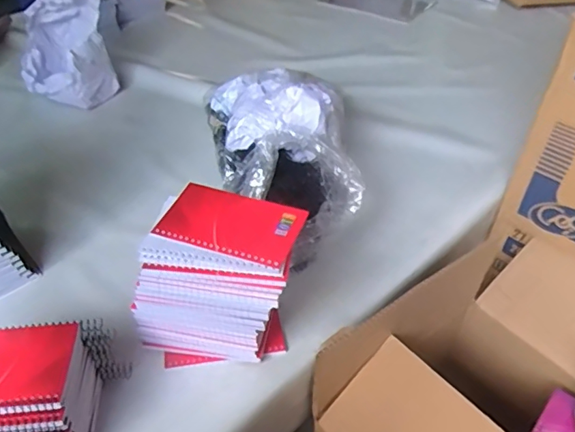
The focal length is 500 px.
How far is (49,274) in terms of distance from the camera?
61.8 cm

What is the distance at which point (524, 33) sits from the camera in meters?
1.111

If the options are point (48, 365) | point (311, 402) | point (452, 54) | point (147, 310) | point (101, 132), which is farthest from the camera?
point (452, 54)

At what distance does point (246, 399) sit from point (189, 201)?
206mm

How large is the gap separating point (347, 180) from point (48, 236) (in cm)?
41.4

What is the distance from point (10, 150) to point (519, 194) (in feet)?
2.528

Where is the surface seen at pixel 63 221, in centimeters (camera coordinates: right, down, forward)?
(-31.9, 0.8, 68.7)

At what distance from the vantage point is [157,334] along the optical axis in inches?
20.27

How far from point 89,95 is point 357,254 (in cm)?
59.0

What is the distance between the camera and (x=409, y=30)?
1.195m

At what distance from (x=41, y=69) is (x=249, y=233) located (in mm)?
722

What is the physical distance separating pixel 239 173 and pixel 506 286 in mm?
413

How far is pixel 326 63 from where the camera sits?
104.2 cm

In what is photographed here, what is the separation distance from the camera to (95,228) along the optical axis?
66.0 centimetres

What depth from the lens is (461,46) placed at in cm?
112.5

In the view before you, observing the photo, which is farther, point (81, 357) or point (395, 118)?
point (395, 118)

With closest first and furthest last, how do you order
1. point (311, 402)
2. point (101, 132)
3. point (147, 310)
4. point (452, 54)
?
point (147, 310) < point (311, 402) < point (101, 132) < point (452, 54)

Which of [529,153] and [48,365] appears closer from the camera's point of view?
[48,365]

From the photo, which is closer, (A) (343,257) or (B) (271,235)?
(B) (271,235)

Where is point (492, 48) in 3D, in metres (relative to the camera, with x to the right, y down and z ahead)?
(0.433, -0.356, 1.109)

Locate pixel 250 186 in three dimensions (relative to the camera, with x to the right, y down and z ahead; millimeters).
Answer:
(-46, -35, 608)

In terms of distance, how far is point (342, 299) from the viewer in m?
0.595

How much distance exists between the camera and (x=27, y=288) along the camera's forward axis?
0.603 m
